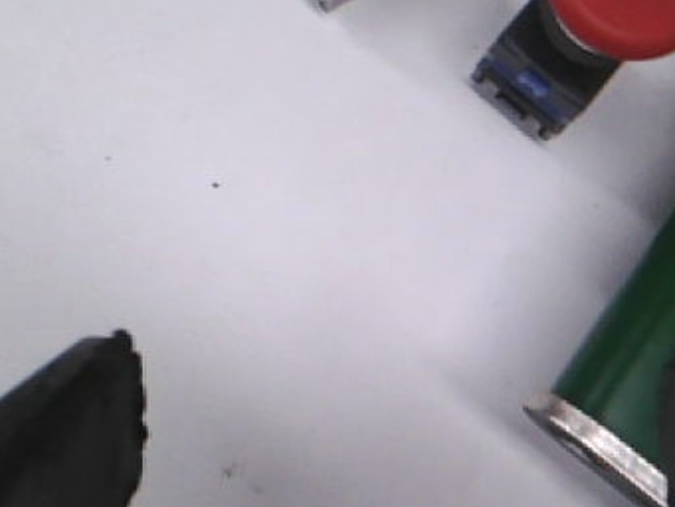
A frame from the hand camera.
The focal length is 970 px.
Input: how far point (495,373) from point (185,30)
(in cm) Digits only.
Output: 12.7
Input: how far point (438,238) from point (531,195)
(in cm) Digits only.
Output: 3.0
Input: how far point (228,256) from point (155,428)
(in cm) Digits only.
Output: 4.8
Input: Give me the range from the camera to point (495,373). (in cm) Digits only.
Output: 26.5
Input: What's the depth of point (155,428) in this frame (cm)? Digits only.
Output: 25.8
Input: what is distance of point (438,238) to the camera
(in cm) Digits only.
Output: 26.8
